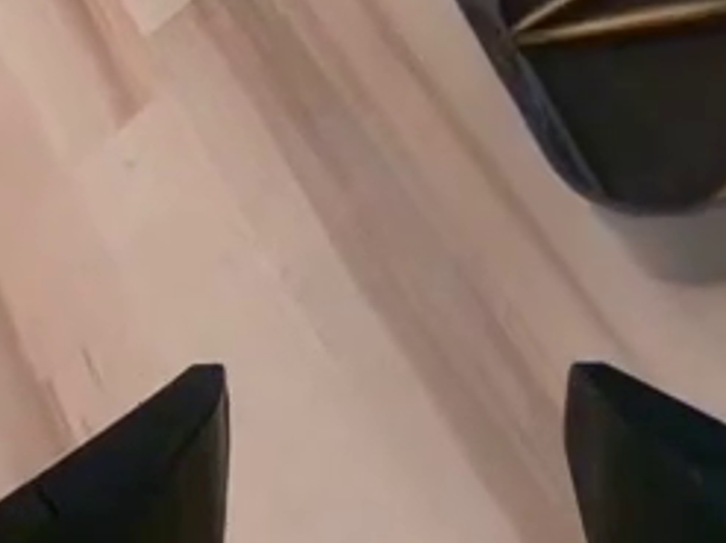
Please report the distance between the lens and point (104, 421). About 12.2 in.
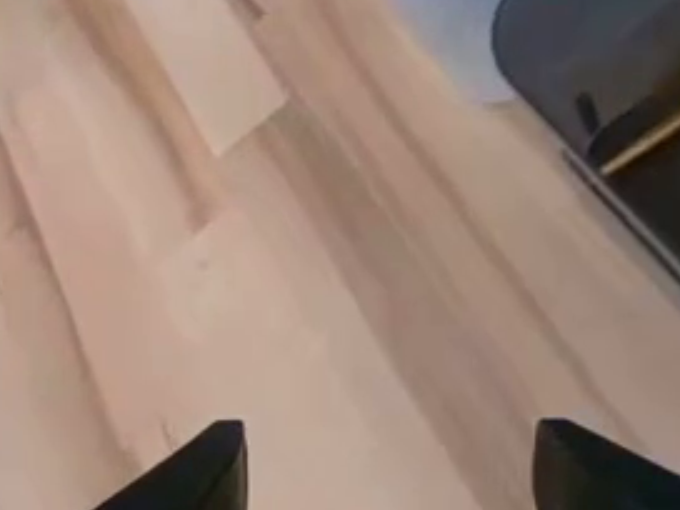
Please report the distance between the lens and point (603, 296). About 10.6 in.
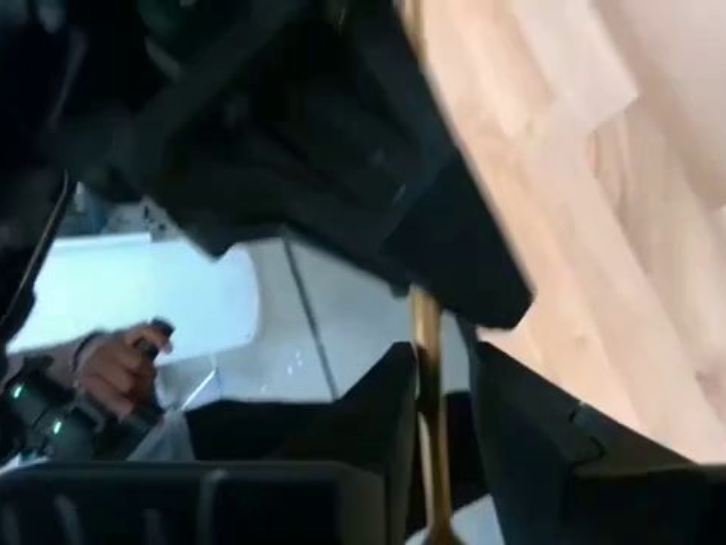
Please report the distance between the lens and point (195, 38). About 3.4 in.
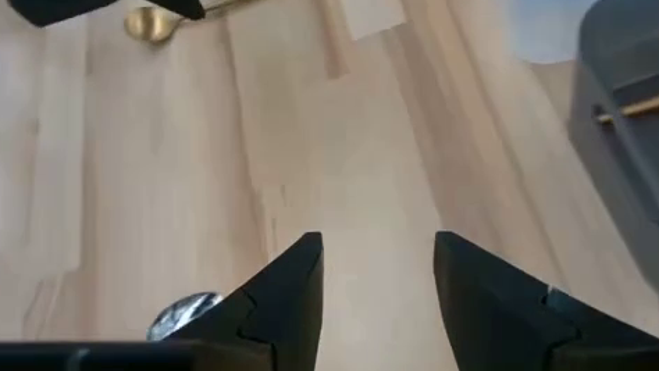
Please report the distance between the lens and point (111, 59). About 15.5 in.
